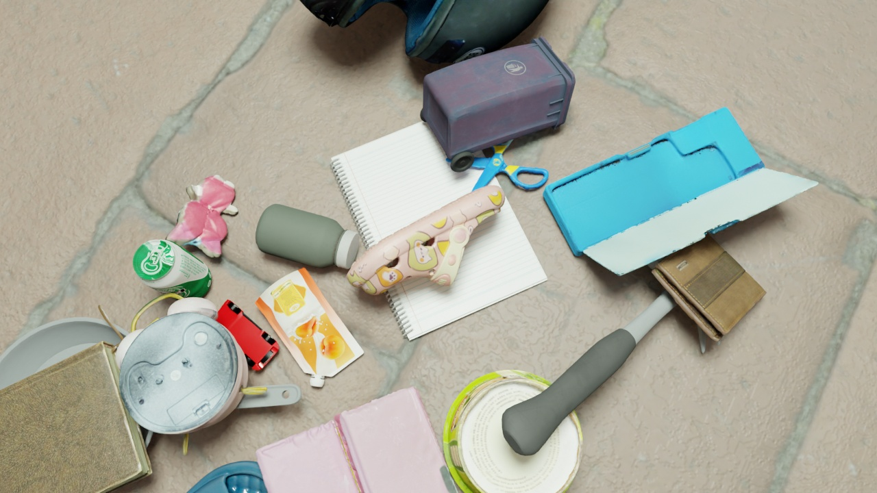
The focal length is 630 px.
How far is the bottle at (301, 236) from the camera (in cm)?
72.0
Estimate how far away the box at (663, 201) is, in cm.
71.3
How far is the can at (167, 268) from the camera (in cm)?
69.2
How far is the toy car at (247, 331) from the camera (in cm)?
70.9
